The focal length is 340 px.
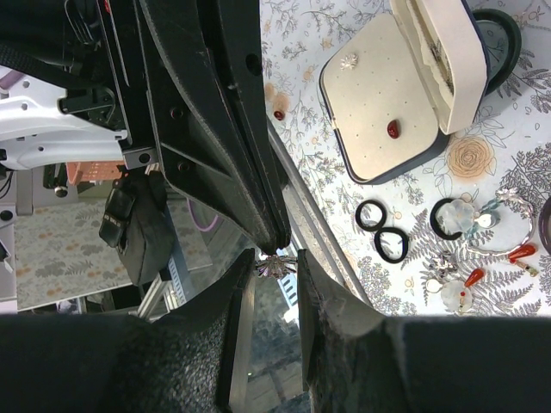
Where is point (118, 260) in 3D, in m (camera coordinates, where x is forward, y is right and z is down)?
(2.216, -1.058, 0.330)

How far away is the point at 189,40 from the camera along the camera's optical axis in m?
0.123

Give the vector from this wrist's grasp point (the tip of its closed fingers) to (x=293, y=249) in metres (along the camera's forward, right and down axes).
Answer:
(0.342, 0.022, 0.038)

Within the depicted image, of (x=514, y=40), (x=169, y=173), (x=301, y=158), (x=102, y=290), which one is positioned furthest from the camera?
(x=102, y=290)

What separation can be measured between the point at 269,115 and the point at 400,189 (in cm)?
25.7

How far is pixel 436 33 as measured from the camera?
0.675 ft

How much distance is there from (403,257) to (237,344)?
331 mm

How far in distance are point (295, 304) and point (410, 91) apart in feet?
1.059

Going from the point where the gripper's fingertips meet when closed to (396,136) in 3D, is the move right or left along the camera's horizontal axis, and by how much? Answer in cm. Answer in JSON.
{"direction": "right", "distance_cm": 11.5}

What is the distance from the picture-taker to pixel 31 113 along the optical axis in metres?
0.283

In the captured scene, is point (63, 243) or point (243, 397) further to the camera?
point (63, 243)

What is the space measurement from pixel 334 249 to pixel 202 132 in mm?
316

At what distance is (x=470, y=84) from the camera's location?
0.682 ft

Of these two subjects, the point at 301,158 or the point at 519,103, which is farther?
the point at 301,158

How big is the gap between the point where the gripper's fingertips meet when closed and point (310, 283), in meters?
0.051

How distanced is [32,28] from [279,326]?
465 mm

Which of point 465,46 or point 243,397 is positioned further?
point 465,46

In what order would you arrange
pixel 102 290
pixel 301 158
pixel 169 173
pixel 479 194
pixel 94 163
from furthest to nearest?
1. pixel 102 290
2. pixel 94 163
3. pixel 301 158
4. pixel 479 194
5. pixel 169 173

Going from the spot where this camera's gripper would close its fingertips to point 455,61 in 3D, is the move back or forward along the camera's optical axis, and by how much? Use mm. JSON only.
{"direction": "forward", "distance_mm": 52}

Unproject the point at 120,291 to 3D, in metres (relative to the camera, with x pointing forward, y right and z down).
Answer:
(2.371, -1.115, 0.573)

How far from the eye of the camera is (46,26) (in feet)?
0.580

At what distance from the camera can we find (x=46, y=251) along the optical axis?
207.2 cm

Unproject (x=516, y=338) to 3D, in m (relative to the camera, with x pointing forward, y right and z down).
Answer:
(0.032, 0.023, 0.013)

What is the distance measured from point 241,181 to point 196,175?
49 millimetres

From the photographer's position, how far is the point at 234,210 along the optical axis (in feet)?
0.509

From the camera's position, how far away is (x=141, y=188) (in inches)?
32.81

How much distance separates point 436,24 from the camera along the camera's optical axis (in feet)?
0.677
